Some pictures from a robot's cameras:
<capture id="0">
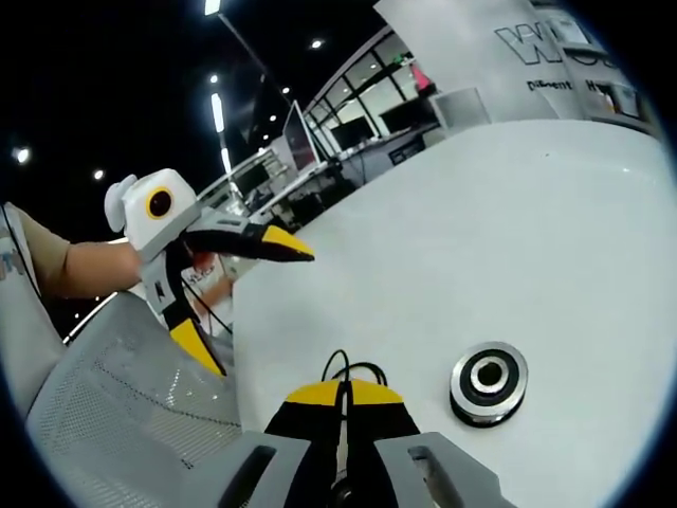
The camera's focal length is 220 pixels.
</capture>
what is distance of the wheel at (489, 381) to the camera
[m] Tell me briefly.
Looks like 0.08 m.
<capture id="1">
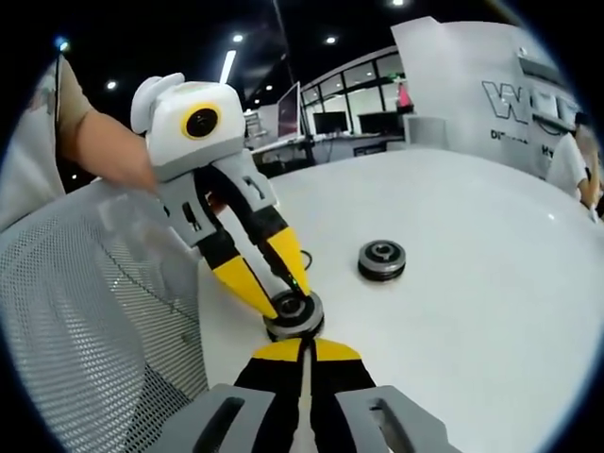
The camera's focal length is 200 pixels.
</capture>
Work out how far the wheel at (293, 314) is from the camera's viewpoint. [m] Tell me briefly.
I'd say 0.12 m.
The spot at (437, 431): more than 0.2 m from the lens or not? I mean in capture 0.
no
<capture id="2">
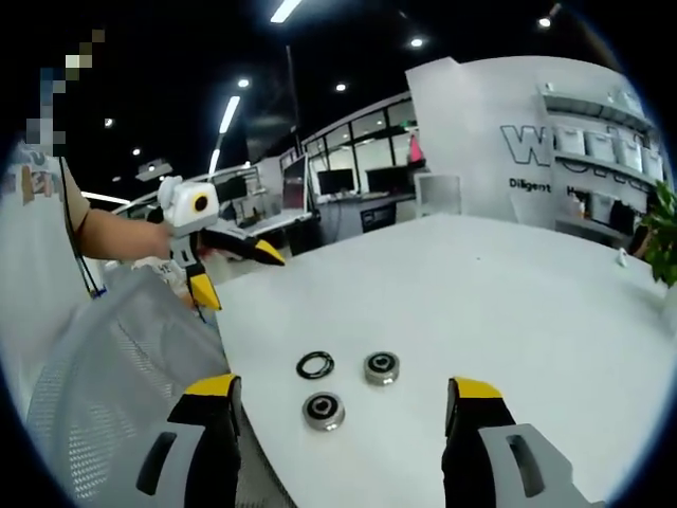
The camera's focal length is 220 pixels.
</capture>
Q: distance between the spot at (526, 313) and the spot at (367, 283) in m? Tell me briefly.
~0.33 m
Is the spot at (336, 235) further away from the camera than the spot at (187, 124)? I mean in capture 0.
no
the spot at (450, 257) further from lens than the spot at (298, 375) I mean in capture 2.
yes
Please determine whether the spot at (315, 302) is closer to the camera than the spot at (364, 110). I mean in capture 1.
yes
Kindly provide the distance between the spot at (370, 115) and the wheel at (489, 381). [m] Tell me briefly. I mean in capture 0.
My estimate is 4.08 m.
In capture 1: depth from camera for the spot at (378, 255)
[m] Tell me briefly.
0.16 m from the camera.
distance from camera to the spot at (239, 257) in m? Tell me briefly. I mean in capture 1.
Around 0.12 m.
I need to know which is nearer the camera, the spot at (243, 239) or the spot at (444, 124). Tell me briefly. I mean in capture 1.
It's the spot at (243, 239).
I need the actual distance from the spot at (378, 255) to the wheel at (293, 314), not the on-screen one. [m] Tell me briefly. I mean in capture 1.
Around 0.08 m, point to point.
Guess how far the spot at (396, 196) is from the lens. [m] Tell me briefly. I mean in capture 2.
That's 2.28 m.
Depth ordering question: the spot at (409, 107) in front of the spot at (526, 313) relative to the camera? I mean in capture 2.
no
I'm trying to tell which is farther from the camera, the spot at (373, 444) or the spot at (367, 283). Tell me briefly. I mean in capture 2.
The spot at (367, 283) is deeper.
